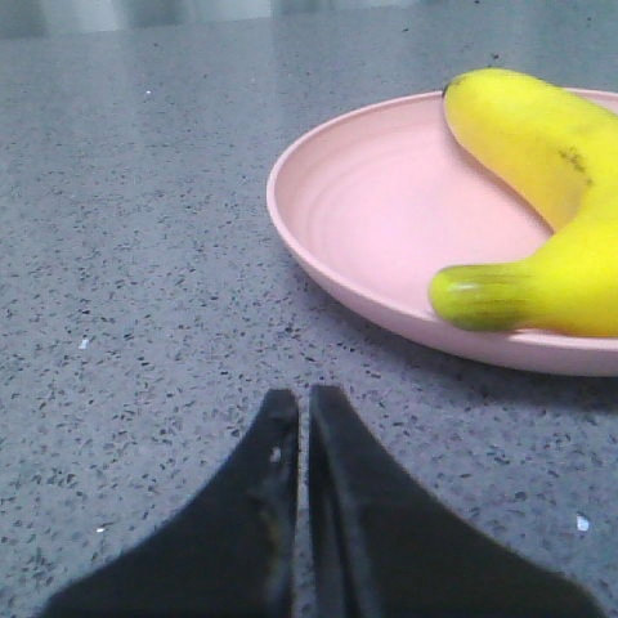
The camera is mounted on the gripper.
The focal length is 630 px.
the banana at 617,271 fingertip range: 4.4 inches
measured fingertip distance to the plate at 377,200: 7.3 inches
